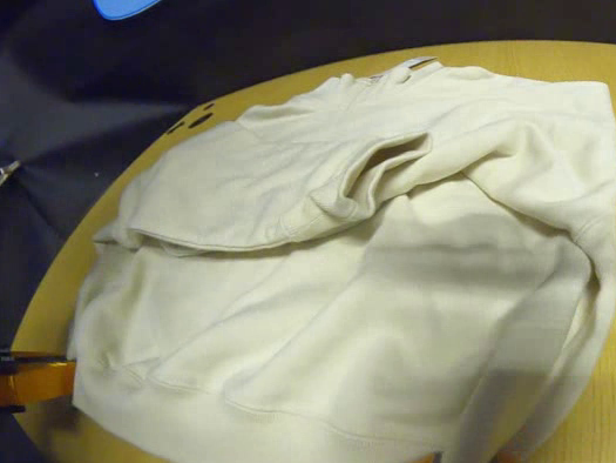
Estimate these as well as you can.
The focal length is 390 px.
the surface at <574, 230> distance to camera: 17 cm.
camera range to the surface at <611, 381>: 11 cm.
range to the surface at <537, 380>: 12 cm.
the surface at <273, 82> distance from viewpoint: 77 cm.
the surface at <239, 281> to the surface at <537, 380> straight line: 21 cm.
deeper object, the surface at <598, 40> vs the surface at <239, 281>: The surface at <598, 40>.
